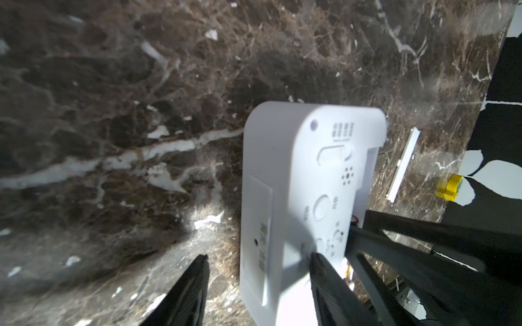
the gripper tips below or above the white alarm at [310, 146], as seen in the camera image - below
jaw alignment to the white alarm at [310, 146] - 0.022 m right, 0.058 m up
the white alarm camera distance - 0.075 m
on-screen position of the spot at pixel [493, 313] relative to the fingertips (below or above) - below
